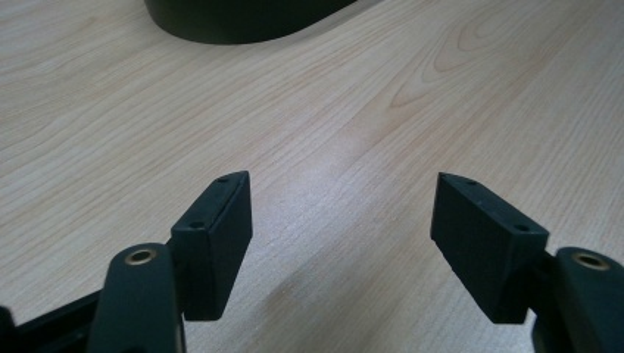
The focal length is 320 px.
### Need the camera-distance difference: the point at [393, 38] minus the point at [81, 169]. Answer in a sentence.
How much farther the point at [393, 38] is than the point at [81, 169] from the camera: 6.5cm.

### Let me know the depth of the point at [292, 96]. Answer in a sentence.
The camera is separated from the point at [292, 96] by 18.4cm.

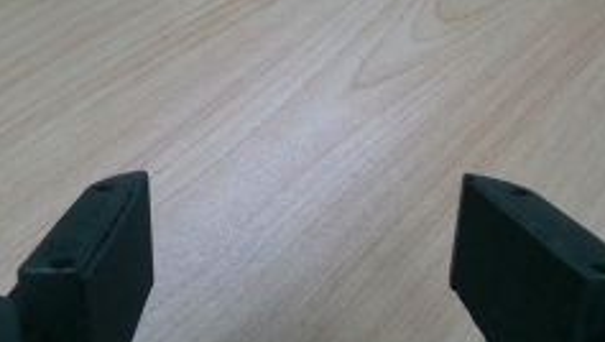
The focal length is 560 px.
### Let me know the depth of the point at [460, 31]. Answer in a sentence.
The camera is separated from the point at [460, 31] by 19.2cm.

